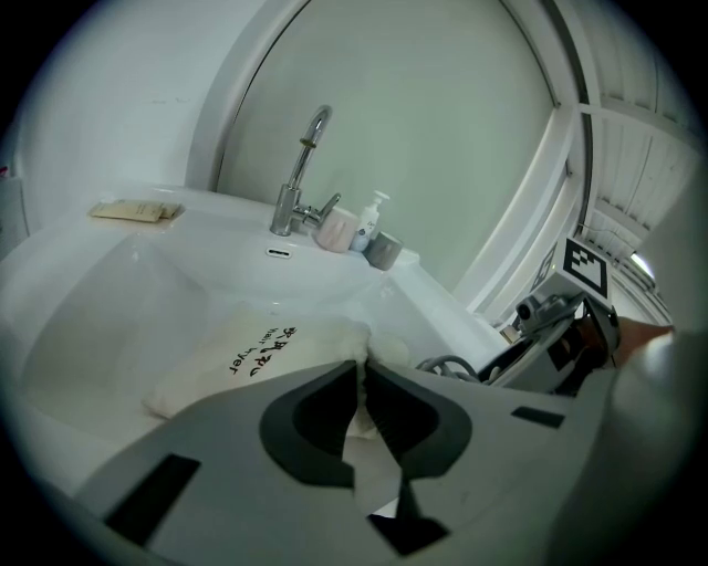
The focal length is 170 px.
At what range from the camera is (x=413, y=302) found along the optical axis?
1.287 feet

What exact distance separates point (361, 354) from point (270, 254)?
0.297 meters

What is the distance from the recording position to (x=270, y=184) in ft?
1.436

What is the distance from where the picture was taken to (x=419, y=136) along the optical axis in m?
0.489

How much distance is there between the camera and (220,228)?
0.269 metres

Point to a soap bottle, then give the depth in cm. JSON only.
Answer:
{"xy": [374, 219], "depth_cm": 41.6}

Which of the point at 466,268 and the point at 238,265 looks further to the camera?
the point at 466,268

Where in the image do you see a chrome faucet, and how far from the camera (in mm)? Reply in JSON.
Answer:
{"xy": [299, 166], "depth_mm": 279}

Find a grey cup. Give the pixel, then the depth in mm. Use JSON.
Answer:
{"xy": [385, 251], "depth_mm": 448}

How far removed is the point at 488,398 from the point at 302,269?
374 mm

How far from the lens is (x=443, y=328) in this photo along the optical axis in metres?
0.339

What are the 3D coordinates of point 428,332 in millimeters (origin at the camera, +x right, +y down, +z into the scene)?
(151, 109, 333)

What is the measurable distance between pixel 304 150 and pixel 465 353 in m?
0.512

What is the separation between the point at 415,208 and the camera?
669 millimetres

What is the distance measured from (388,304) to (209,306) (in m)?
0.412

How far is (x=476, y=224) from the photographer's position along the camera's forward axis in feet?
2.942

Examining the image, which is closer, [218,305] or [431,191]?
[218,305]

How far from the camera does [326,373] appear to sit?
3.54 inches

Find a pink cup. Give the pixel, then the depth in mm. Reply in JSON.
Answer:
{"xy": [337, 228], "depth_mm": 353}

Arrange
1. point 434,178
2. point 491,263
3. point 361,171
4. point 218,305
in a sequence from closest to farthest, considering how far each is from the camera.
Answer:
point 218,305 → point 361,171 → point 434,178 → point 491,263

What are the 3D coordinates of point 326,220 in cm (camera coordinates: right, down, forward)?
(-6.8, -13.4, 35.2)
